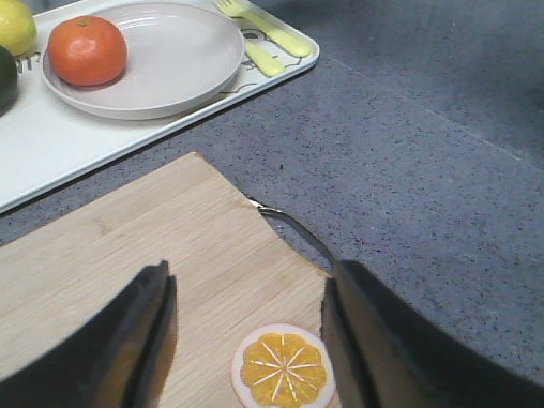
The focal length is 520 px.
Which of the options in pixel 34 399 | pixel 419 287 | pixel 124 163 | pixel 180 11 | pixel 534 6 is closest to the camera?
pixel 34 399

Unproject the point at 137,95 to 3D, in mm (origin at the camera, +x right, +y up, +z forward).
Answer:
(-129, 104, 495)

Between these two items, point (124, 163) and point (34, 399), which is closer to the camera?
point (34, 399)

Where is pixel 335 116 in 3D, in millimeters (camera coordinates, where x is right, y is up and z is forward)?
(59, 81, 485)

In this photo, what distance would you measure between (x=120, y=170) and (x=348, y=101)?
223 mm

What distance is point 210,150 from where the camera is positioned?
1.482 ft

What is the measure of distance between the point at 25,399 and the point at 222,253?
29.1 centimetres

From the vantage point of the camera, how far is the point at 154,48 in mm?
557

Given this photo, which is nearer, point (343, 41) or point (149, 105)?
point (149, 105)

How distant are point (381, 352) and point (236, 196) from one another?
309 mm

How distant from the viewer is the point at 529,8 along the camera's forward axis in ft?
2.062

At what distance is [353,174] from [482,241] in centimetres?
10.8

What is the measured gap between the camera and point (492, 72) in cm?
53.6

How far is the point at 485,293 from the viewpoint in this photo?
0.361 meters

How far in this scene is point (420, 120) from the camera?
0.482m

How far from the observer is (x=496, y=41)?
0.577m

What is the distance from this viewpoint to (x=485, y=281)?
0.367 meters

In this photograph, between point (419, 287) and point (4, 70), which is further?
point (4, 70)

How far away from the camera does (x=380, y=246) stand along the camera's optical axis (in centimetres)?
38.5

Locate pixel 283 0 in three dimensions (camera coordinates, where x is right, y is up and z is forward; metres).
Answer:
(0.014, 0.252, 0.641)

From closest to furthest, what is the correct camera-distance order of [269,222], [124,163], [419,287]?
[419,287] < [269,222] < [124,163]

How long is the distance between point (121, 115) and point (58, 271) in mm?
161

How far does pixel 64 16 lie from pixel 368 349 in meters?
0.613
